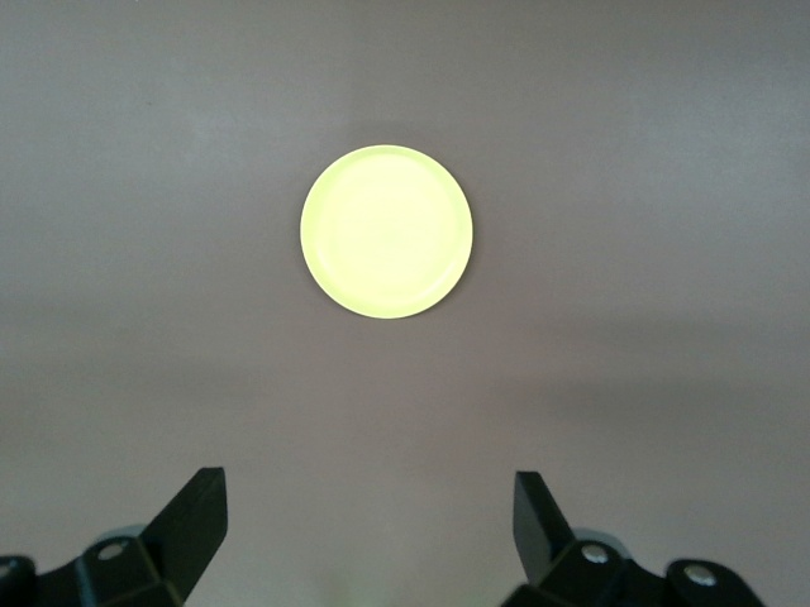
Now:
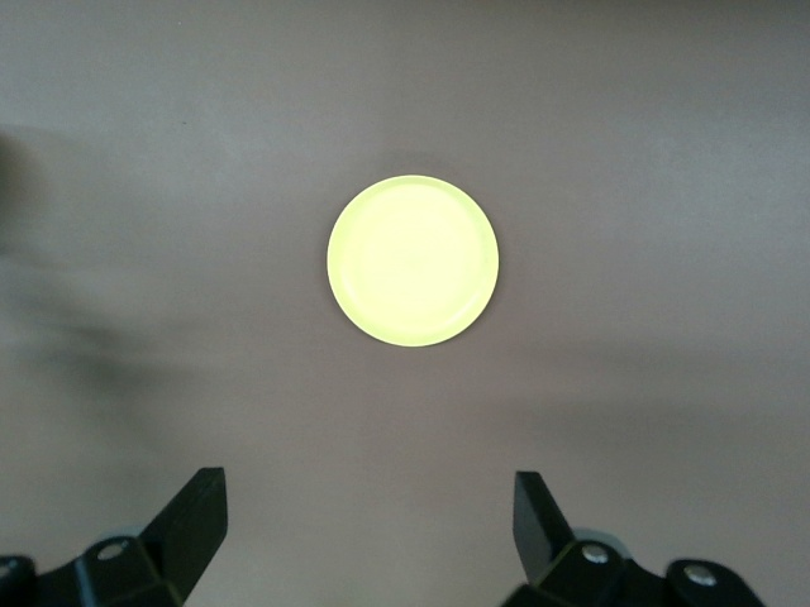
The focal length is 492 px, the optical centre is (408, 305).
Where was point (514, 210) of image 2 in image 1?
[487, 176]
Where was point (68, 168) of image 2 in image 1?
[36, 156]
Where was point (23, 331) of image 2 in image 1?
[4, 323]
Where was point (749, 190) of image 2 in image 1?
[725, 143]
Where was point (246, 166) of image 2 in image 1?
[214, 144]
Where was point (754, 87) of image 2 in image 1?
[726, 36]
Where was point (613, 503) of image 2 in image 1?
[600, 467]
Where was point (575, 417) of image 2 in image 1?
[558, 383]
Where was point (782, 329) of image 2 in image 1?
[763, 284]
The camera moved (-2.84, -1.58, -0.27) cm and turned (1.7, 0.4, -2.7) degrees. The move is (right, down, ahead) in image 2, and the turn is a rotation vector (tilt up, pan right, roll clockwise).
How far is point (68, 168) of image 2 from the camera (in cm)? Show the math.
Match in image 1: (36, 156)
Lens distortion: small
Without the rotation = (36, 156) rotated by (-1.7, -0.4, 2.7) degrees = (41, 154)
Disparity in x = 41 - 68 = -27 px
Pixels from centre = 41 - 408 = -367 px
Depth = (focal length * move right - pixels from centre * move ahead) / disparity = (492 * (-2.84) - (-367) * (-0.27)) / (-27) = (-1397.28 - 99.09) / (-27) = -1496.37 / (-27) = 55.4 cm
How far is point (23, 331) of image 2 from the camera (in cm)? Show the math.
Match in image 1: (4, 323)
Lens distortion: small
Without the rotation = (4, 323) rotated by (-1.7, -0.4, 2.7) degrees = (-3, 319)
Disparity in x = -3 - 23 = -26 px
Pixels from centre = -3 - 408 = -411 px
Depth = (focal length * move right - pixels from centre * move ahead) / disparity = (492 * (-2.84) - (-411) * (-0.27)) / (-26) = (-1397.28 - 110.97) / (-26) = -1508.25 / (-26) = 58.0 cm
